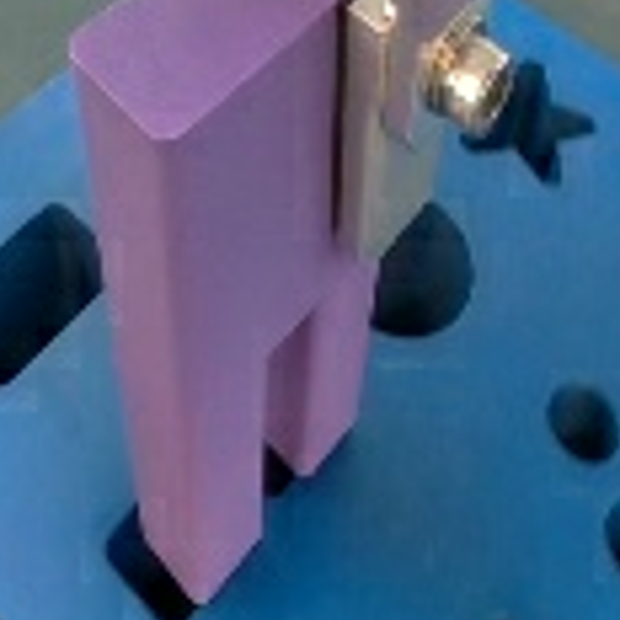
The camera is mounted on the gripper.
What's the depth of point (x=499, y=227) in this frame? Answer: 9.6 inches
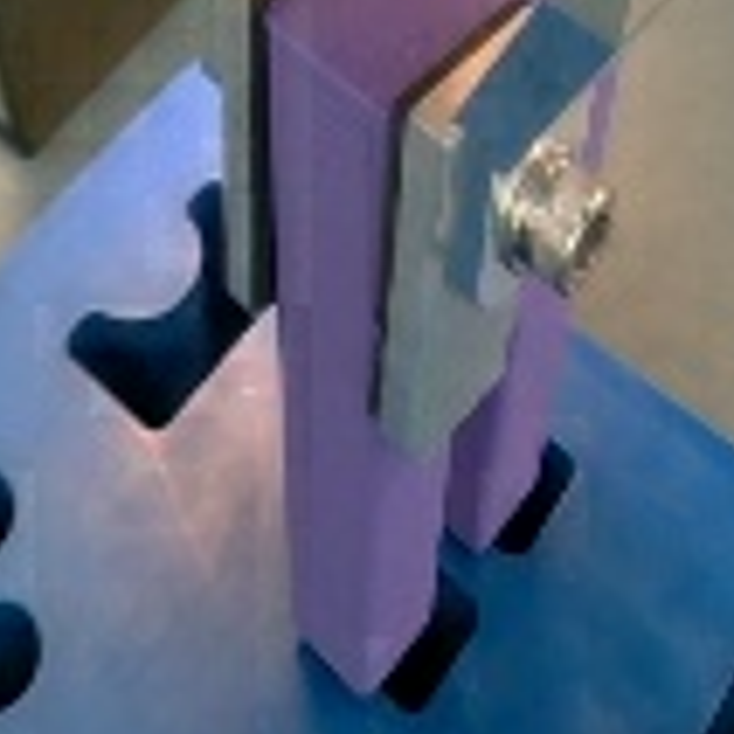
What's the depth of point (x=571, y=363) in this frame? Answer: 9.3 inches
